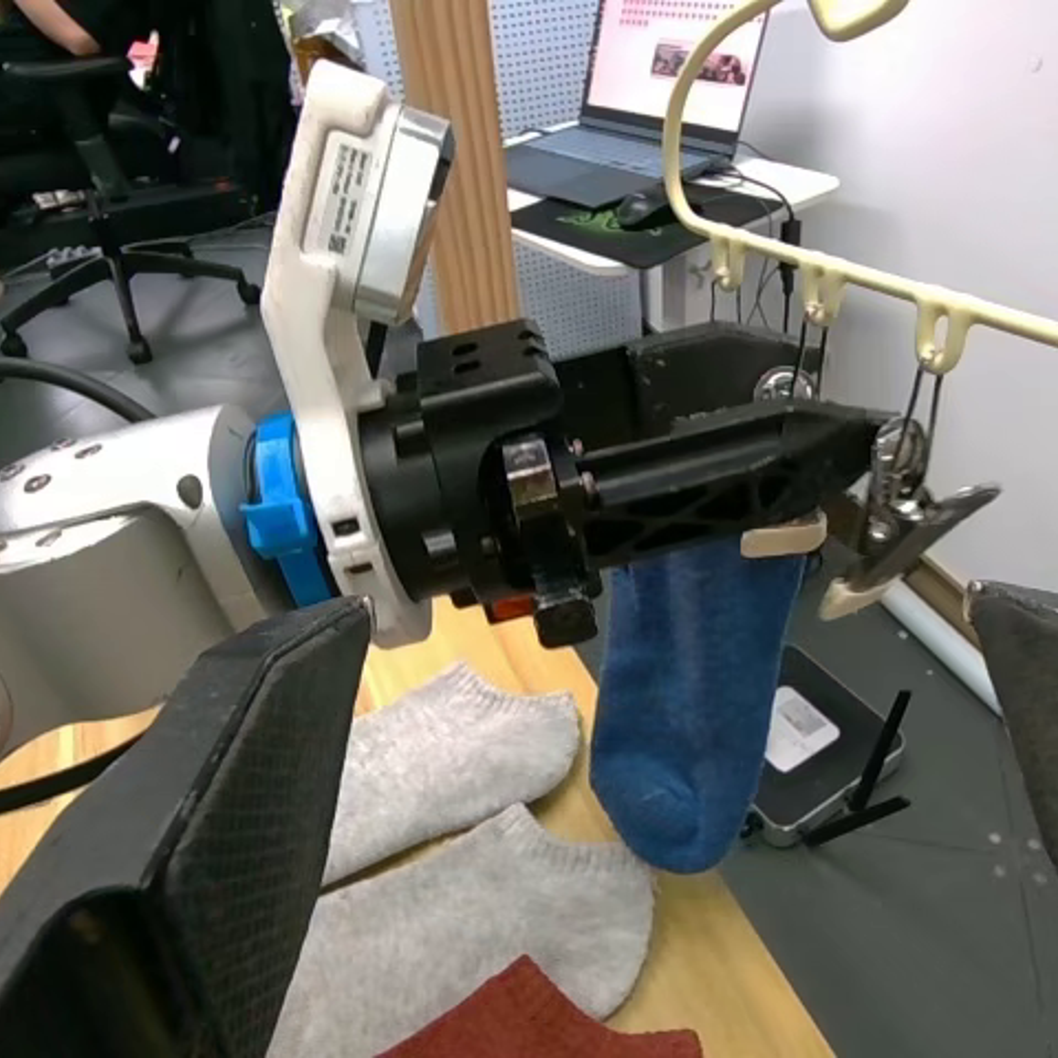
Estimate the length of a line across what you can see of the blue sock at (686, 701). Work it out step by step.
Physical size ≈ 5.3 cm
Edges: (599, 683), (767, 718)
Size in the image = √((767 - 599)² + (718 - 683)²) = 172 px
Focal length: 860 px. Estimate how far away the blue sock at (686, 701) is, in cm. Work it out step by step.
Distance = focal length × physical size / size in the image = 860 × 5.3 / 172 = 26.5 cm
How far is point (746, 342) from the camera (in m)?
0.195
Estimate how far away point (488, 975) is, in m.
0.292
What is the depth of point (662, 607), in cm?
23.2
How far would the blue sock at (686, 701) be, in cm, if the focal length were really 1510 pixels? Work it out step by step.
Distance = focal length × physical size / size in the image = 1510 × 5.3 / 172 = 46.5 cm
